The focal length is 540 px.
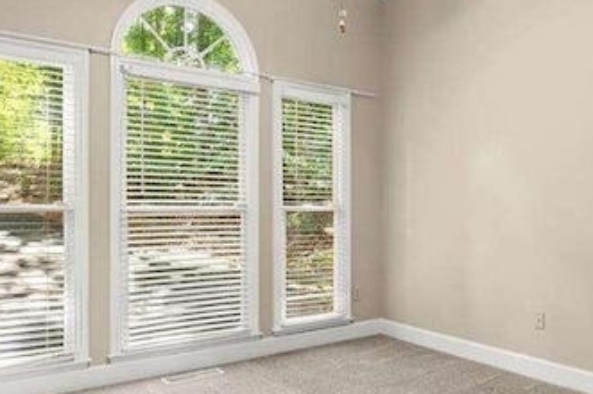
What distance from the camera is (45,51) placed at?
3490 mm

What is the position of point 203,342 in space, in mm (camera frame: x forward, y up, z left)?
(3976, -1046, 646)

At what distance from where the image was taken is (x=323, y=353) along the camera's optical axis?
4.23 meters

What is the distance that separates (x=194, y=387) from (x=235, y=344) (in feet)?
1.93

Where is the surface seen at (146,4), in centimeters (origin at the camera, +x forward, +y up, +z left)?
(381, 128, 98)

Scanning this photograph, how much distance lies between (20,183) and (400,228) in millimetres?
2839

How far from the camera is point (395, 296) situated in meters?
4.72

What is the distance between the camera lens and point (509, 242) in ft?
12.2

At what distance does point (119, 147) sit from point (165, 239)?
0.68 meters

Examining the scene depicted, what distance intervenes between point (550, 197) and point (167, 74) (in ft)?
8.89

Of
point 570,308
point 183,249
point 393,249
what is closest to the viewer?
point 570,308

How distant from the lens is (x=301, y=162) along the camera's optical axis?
446cm

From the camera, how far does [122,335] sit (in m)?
3.69

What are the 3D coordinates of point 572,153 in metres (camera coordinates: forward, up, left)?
(3.31, 0.28, -1.77)

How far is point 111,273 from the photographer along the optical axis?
3656mm

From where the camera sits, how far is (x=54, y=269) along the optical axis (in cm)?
350

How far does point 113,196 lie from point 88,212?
18cm

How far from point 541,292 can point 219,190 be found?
7.79 ft

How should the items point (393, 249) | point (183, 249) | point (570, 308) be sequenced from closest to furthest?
point (570, 308), point (183, 249), point (393, 249)

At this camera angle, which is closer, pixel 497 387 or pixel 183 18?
pixel 497 387

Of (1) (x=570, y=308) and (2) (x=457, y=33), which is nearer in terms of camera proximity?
(1) (x=570, y=308)

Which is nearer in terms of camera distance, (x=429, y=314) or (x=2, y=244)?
(x=2, y=244)

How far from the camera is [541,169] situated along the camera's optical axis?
3.49 m
